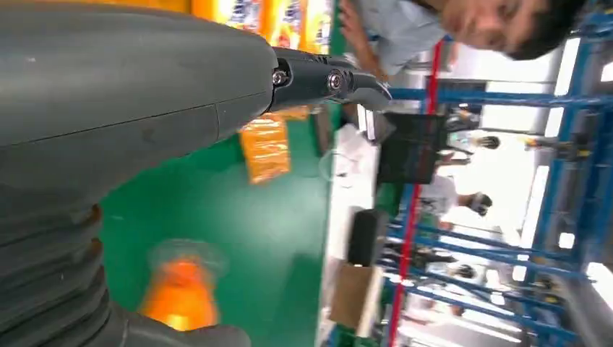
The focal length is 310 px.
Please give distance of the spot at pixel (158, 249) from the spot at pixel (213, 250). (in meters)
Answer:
0.102
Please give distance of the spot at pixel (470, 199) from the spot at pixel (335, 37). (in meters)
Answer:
2.190
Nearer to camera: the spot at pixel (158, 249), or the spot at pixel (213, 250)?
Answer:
spot at pixel (158, 249)
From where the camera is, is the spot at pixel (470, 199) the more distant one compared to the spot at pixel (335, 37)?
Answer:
yes
